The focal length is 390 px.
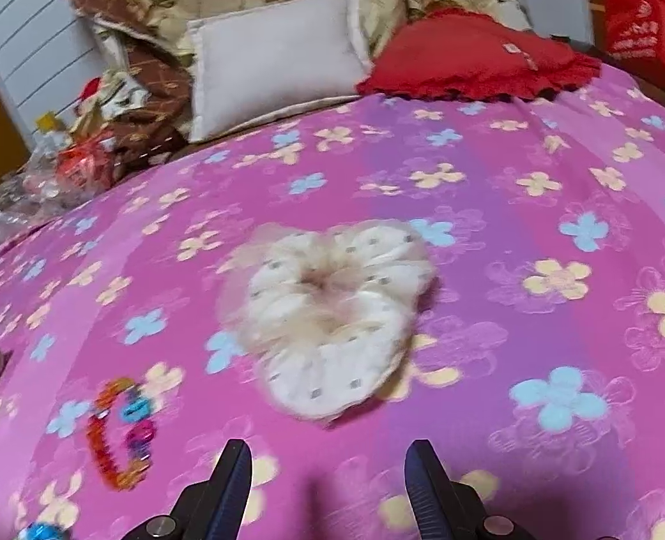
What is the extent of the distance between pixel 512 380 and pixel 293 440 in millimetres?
107

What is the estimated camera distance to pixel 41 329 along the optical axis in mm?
336

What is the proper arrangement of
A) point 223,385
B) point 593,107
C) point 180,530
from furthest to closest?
point 593,107 → point 223,385 → point 180,530

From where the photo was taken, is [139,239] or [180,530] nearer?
[180,530]

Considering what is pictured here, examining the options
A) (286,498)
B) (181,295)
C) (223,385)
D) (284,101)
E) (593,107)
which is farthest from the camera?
(284,101)

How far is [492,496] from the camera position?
0.411ft

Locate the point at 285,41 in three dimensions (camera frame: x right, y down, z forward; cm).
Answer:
(-9.7, -51.6, 76.5)

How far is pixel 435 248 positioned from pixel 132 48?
0.92 m

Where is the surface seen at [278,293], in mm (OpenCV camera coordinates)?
(-29, 13, 209)

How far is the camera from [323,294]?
206mm

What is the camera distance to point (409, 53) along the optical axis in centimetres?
58.9

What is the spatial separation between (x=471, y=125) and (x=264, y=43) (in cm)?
58.4

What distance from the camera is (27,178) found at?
0.83 m

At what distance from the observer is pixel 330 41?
29.73 inches

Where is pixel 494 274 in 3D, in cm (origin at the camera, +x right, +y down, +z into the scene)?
(9.6, -0.1, 22.1)

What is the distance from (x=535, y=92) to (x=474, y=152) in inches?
8.39

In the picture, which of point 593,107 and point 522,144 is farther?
point 593,107

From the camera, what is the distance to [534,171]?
305 mm

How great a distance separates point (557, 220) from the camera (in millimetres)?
246

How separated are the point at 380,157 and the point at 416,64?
289 mm

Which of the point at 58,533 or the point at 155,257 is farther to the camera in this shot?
the point at 155,257

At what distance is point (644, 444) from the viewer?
0.12 meters

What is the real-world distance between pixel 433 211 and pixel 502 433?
0.18 m
